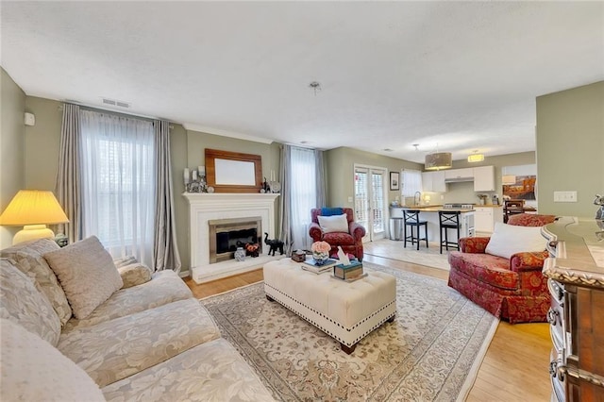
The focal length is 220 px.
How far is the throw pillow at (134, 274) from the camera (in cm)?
190.0
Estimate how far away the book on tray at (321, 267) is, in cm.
228.3
